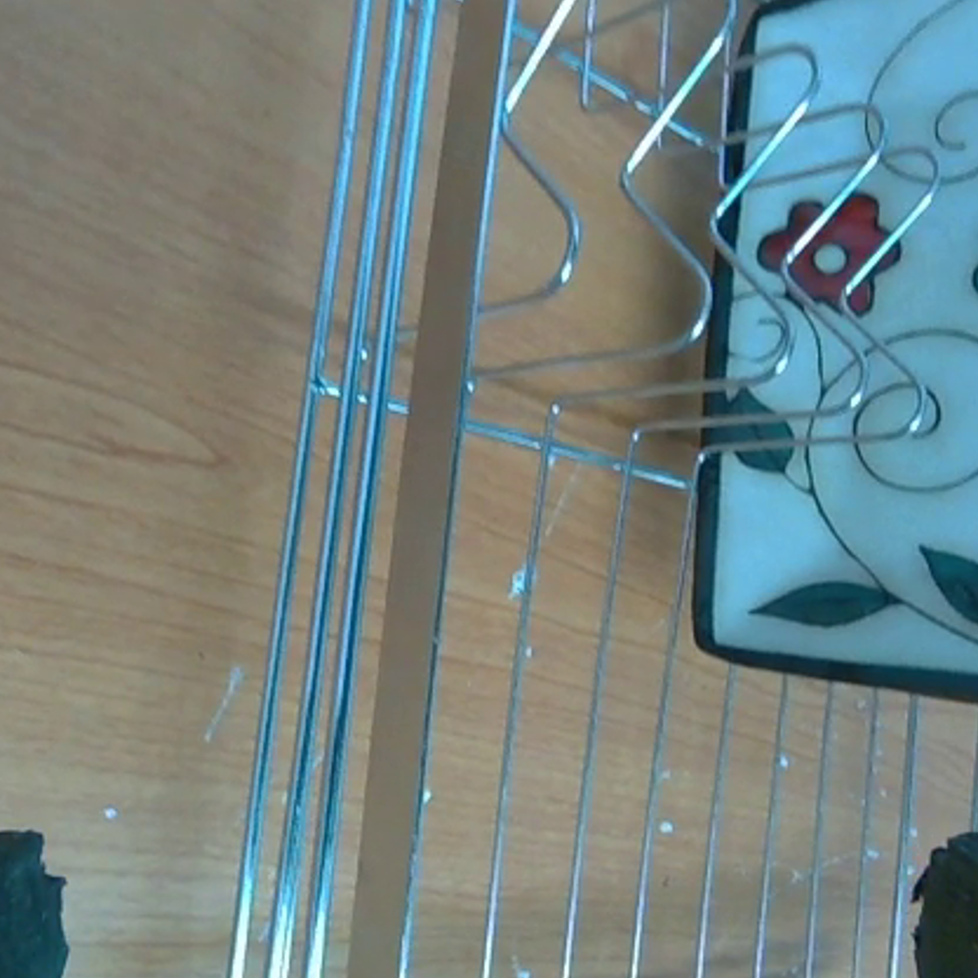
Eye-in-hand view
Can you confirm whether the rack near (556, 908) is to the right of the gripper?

Yes.

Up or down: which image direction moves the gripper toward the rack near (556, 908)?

Down.

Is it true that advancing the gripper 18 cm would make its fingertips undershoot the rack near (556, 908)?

No.

